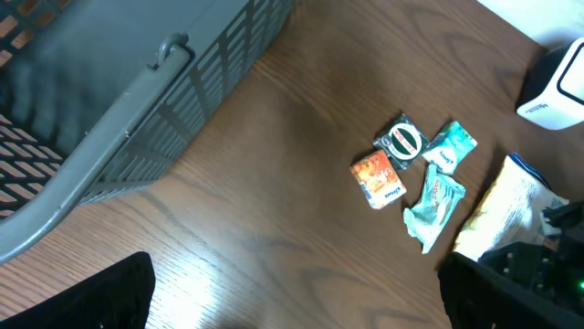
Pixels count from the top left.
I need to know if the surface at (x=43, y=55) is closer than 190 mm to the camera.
no

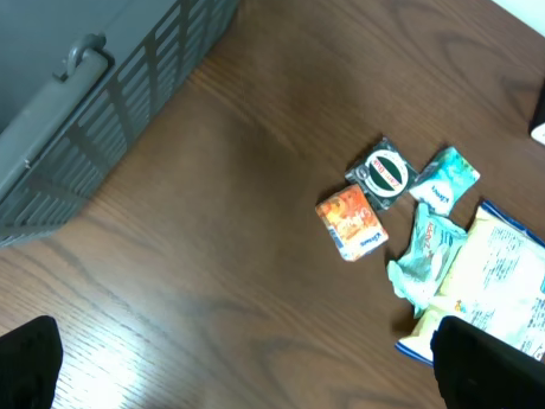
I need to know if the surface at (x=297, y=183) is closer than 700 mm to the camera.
yes

